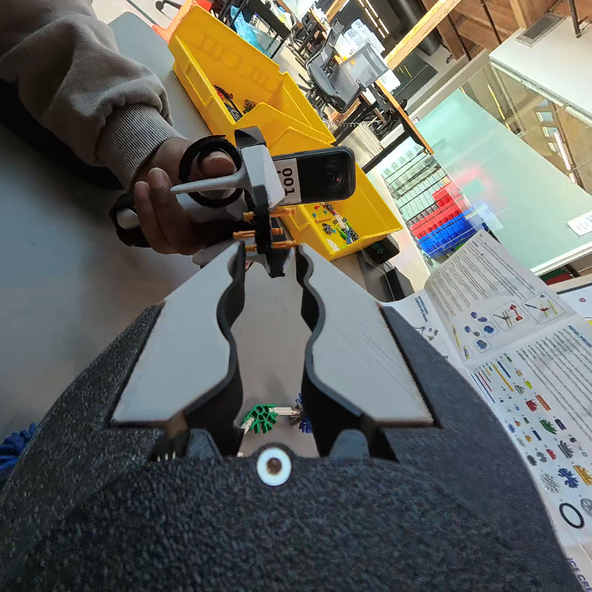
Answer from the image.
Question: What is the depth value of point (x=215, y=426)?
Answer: I'd estimate 2.9 inches.

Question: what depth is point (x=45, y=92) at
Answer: That's 8.2 inches.

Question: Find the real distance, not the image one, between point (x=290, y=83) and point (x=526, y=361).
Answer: I get 27.7 inches.

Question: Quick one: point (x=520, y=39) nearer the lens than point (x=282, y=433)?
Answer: No

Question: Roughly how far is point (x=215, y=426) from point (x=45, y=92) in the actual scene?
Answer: Around 11.6 inches, point to point.

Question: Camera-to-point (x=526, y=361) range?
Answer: It's 15.8 inches away.

